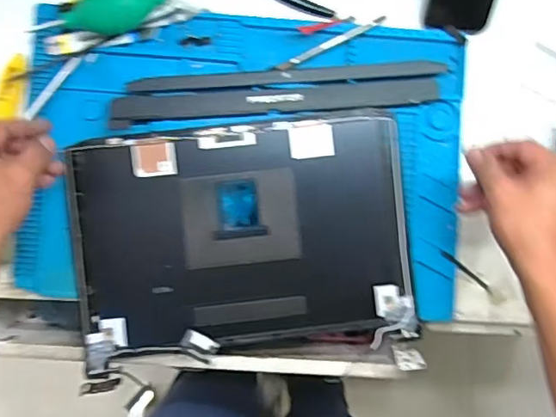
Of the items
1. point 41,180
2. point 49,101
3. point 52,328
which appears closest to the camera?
point 41,180

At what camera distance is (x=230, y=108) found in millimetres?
579

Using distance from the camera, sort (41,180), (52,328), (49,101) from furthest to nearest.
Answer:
1. (52,328)
2. (49,101)
3. (41,180)

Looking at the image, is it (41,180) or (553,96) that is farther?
(553,96)

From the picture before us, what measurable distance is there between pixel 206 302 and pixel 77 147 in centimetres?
21.8

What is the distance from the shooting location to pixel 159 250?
584 millimetres

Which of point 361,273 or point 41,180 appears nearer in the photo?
point 41,180

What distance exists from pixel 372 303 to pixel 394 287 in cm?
3.0

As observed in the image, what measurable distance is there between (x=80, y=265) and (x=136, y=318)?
0.272ft

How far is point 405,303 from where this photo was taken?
59.6cm

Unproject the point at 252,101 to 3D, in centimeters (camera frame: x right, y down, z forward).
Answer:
(-2.8, -11.8, 58.0)

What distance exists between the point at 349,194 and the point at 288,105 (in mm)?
118

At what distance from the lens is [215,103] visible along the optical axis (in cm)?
57.9

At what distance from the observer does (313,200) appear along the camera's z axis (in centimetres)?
59.0

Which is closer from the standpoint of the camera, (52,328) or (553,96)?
(553,96)

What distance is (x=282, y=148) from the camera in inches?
22.89

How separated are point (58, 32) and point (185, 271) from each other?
0.964 feet

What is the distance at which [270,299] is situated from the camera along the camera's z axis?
59.5 cm

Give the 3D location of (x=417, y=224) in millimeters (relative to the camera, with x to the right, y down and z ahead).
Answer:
(153, 17, 595)

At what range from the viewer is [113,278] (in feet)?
1.908

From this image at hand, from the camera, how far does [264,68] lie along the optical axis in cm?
58.5

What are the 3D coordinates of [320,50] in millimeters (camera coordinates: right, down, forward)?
(47, -175, 583)

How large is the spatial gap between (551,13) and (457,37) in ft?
0.384
